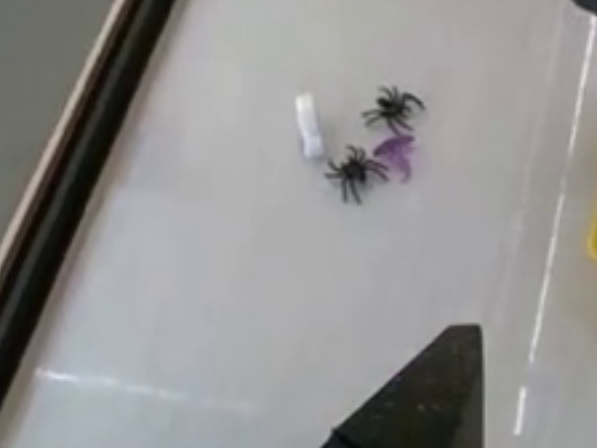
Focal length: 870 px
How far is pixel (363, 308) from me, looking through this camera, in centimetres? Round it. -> About 43 centimetres
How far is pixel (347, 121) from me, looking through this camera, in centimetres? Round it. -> About 49 centimetres
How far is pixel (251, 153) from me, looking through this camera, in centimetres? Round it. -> About 50 centimetres
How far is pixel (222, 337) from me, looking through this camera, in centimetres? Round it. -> About 45 centimetres
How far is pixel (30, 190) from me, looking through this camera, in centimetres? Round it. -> About 52 centimetres
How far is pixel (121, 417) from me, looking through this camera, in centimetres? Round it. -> About 45 centimetres
